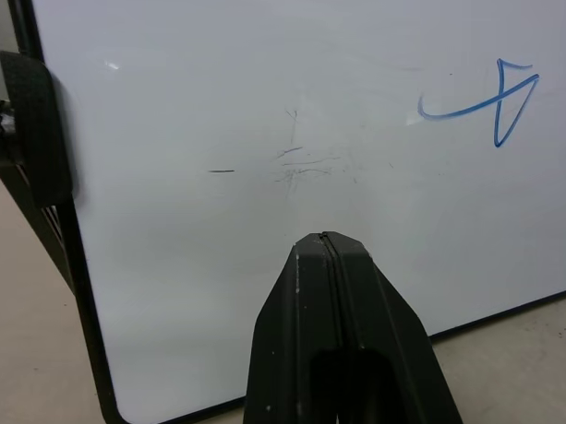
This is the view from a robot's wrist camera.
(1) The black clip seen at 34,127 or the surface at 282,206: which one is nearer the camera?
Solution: the black clip seen at 34,127
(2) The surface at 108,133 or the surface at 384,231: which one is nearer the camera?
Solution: the surface at 108,133
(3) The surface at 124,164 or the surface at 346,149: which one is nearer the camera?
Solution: the surface at 124,164
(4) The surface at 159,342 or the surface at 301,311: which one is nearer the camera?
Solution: the surface at 301,311
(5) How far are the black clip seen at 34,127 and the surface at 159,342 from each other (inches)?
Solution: 3.3 in
